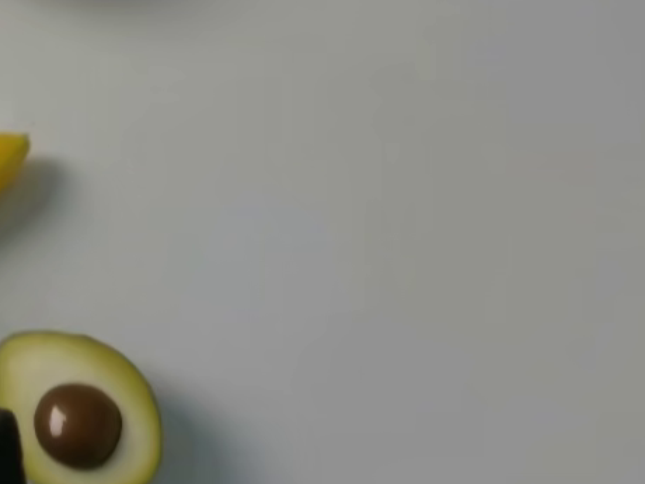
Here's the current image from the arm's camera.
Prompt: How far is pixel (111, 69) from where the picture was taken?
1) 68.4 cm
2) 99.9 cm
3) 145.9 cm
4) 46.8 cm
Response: 4

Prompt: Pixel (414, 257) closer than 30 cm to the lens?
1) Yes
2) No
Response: 2

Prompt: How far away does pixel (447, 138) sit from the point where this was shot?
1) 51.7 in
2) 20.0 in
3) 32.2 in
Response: 2

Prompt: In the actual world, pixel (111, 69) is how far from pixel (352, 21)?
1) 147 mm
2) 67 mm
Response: 1

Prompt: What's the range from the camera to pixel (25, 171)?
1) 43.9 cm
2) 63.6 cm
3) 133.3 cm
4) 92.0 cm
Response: 1

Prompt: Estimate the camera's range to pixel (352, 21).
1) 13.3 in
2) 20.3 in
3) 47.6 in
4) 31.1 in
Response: 2

